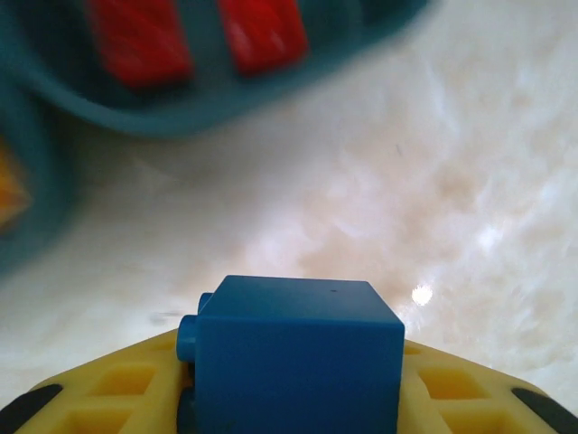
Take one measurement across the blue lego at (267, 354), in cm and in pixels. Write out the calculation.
Real size ~ 4.2 cm
Edges: (178, 354), (402, 354)
Size in pixels = 402 - 178 = 224 px
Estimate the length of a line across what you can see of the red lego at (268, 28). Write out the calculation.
Real size ~ 3.4 cm
Edges: (228, 39), (300, 21)
Size in pixels = sqrt((300 - 228)**2 + (39 - 21)**2) = 74 px
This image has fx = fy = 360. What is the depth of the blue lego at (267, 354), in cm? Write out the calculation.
Depth = focal length * real size / size in pixels = 360 * 4.2 / 224 = 6.8 cm
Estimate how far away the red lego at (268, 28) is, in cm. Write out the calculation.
Depth = focal length * real size / size in pixels = 360 * 3.4 / 74 = 16.5 cm
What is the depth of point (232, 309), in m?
0.067
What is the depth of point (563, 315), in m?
0.207
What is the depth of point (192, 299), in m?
0.179
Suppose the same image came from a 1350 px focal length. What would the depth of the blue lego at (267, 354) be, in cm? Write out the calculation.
Depth = focal length * real size / size in pixels = 1350 * 4.2 / 224 = 25.3 cm
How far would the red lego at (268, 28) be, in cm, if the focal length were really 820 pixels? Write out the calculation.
Depth = focal length * real size / size in pixels = 820 * 3.4 / 74 = 37.7 cm
